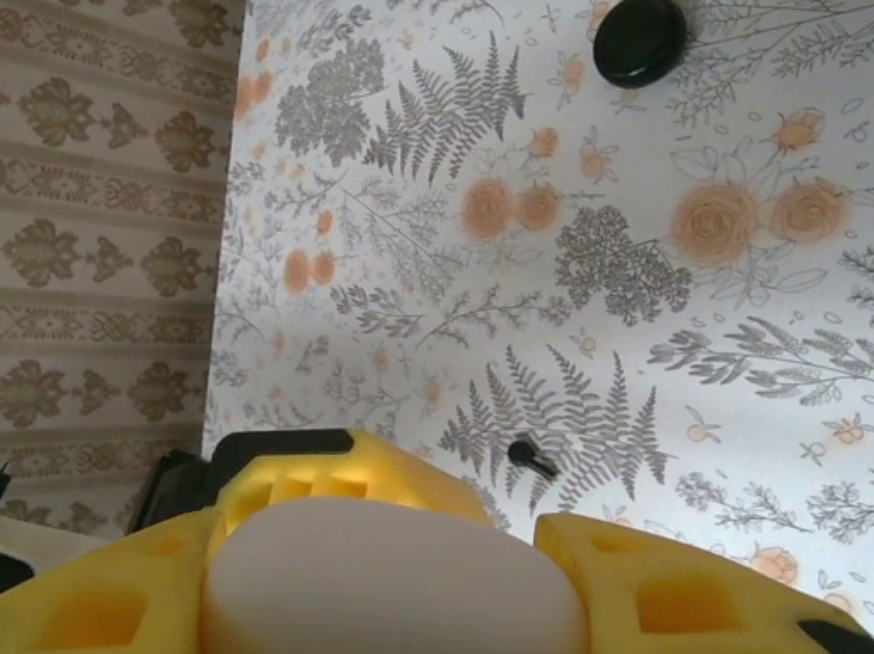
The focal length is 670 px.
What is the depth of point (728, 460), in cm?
31.6
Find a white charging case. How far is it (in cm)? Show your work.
Position in the image: (391, 576)
Edges: (208, 600), (578, 600)
Span in pixels = 578 - 208 = 370 px
Real span ≈ 3.9 cm
Distance from the camera = focal length · real span / span in pixels = 670 · 3.9 / 370 = 7.1 cm
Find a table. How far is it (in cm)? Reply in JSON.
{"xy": [714, 397], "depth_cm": 32.3}
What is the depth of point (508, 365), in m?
0.417
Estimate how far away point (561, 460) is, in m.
0.384
